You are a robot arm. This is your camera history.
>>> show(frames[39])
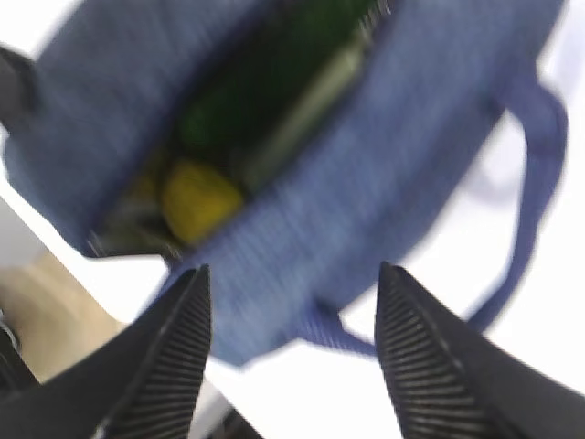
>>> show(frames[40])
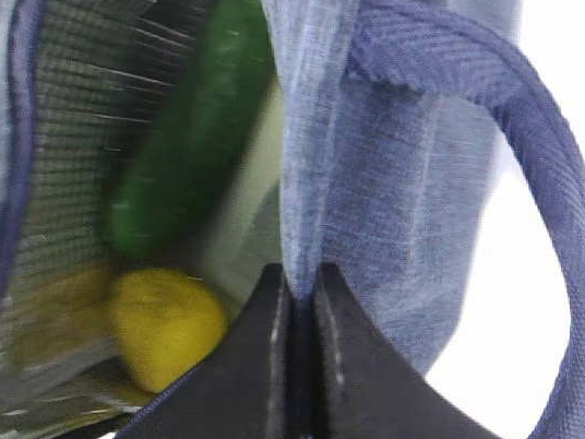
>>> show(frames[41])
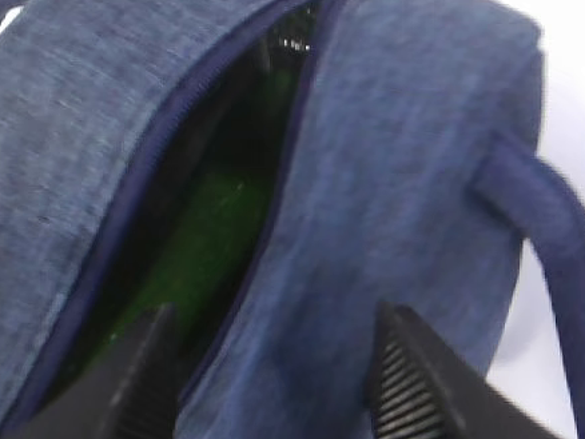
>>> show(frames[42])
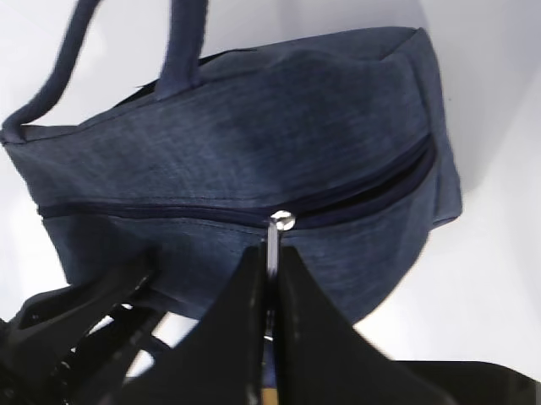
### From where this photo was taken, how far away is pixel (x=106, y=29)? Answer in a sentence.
Its depth is about 40.7 cm.

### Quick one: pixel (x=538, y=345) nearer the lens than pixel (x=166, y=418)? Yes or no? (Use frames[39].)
No

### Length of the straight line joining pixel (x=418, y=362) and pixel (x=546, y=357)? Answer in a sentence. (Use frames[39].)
My estimate is 26.1 cm.

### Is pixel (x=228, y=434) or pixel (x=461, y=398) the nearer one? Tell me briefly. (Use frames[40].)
Closer: pixel (x=228, y=434)

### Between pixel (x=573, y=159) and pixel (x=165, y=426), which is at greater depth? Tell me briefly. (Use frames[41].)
Probably pixel (x=573, y=159).

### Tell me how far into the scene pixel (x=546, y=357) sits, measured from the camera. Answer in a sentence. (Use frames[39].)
It's roughly 29.6 cm from the lens.

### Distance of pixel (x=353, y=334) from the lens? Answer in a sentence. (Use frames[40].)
It's about 8.7 cm away.

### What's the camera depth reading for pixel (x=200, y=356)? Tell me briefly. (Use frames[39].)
About 10.9 cm.

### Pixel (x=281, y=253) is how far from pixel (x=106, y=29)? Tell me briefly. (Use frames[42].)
About 38.1 cm, straight-line.

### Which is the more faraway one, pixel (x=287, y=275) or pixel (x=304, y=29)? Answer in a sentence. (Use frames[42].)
My answer is pixel (x=304, y=29).

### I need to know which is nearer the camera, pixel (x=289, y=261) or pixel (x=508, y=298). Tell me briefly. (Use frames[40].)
Closer: pixel (x=289, y=261)

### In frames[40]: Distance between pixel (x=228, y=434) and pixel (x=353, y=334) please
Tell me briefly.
Estimated: 3.1 cm.

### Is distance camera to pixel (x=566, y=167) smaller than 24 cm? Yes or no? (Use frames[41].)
No

